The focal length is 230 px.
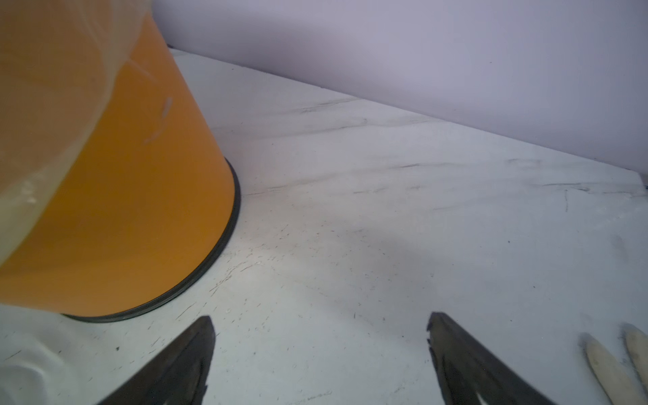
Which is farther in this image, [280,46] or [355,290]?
[280,46]

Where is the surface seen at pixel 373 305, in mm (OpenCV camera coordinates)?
(56, 104, 238)

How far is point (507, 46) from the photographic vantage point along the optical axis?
0.307 m

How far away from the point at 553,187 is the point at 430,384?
30.1 centimetres

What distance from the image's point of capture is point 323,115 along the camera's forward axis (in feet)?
1.274

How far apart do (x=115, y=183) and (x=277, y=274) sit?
162mm

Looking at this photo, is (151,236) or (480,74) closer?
(151,236)

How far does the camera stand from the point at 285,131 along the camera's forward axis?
36.9 centimetres

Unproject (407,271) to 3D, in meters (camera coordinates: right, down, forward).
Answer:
(0.099, 0.076, 0.255)

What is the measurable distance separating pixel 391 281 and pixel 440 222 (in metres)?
0.100

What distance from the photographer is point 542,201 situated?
0.301 metres

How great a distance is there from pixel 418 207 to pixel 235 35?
45.8 centimetres

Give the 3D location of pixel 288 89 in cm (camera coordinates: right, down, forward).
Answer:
(-5.9, -19.0, 42.6)

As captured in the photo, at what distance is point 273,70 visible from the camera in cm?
47.0

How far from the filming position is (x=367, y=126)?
0.374 meters

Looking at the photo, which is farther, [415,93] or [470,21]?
[415,93]

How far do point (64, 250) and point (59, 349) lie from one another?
0.483ft

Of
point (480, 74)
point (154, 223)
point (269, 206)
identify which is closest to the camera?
point (154, 223)

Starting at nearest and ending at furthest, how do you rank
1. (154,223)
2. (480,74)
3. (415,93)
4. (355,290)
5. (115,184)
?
(115,184) < (154,223) < (355,290) < (480,74) < (415,93)

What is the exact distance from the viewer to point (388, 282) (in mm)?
249

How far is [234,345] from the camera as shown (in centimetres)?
22.0

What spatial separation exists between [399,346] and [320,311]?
0.082 m

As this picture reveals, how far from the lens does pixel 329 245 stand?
0.271 metres
